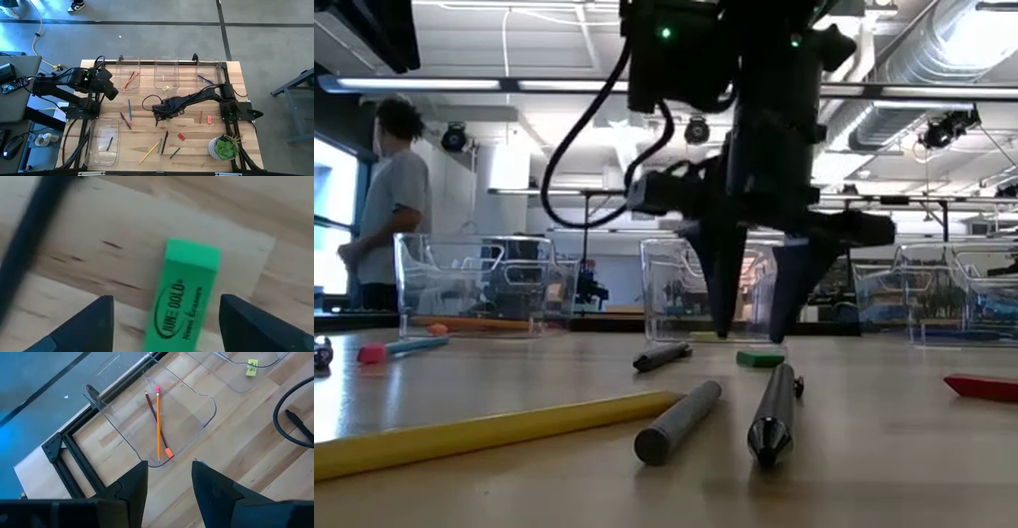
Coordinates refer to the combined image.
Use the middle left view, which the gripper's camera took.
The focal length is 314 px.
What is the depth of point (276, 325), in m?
0.081
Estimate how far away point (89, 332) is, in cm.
7.5
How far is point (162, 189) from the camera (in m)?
0.110
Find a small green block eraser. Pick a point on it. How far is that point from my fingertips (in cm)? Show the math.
Where the fingertips would meet: at (170, 307), depth ≈ 10.9 cm
Small green block eraser: at (182, 316), depth ≈ 11.7 cm
Forward = object depth - fingertip depth = 11.7 - 10.9 = 0.8 cm
Right of the fingertips ≈ 0.5 cm
Down from the fingertips ≈ 0.5 cm
Total distance = √(forward² + right² + down²) = √(0.8² + 0.5² + 0.5²) = 1.1 cm
